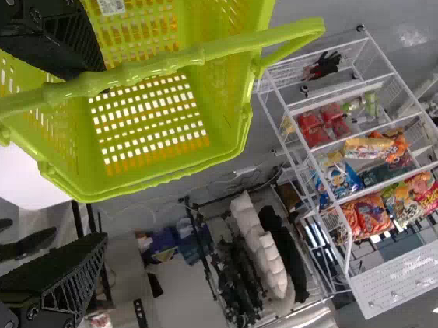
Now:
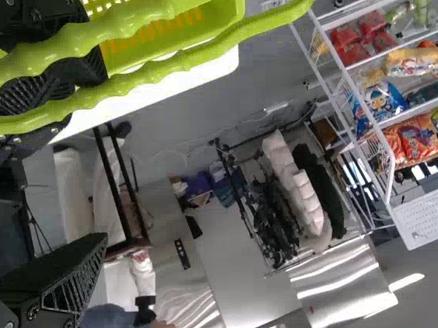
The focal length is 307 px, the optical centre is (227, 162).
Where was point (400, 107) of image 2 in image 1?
[355, 185]
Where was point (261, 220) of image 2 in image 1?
[226, 281]
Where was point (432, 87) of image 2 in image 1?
[382, 167]
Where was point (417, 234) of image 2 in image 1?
[372, 303]
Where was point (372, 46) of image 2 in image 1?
[332, 130]
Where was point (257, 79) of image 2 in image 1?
hidden
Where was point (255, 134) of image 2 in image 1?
[224, 194]
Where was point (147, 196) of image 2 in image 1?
[110, 250]
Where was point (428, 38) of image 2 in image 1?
[376, 130]
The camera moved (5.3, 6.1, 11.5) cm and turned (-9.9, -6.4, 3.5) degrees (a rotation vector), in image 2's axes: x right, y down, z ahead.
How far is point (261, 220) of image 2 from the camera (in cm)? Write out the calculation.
Match in image 1: (226, 281)
Lens distortion: small
With the camera's turn undone = (226, 281) rotated by (9.9, 6.4, -3.5) degrees = (265, 223)
Parallax in x = 265 - 261 = 4 px, too small to triangulate
Depth by eye ~ 314.8 cm
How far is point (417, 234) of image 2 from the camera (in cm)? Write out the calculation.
Match in image 1: (372, 303)
Lens distortion: small
With the camera's turn undone = (372, 303) rotated by (9.9, 6.4, -3.5) degrees = (413, 239)
Parallax in y = 239 - 234 = 5 px, too small to triangulate
Depth by eye ~ 136.0 cm
